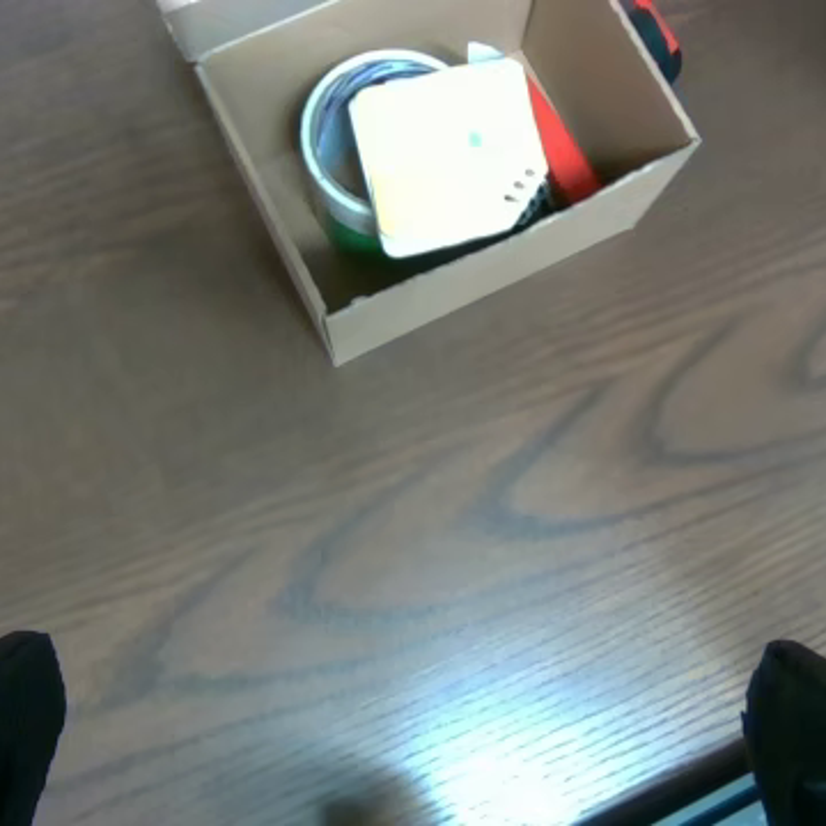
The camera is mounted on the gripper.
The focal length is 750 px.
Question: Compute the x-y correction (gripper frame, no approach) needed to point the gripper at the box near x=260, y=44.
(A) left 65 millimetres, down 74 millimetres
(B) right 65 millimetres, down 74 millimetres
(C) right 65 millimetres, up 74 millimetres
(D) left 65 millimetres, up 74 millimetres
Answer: D

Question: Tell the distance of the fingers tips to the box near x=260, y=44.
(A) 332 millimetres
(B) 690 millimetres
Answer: A

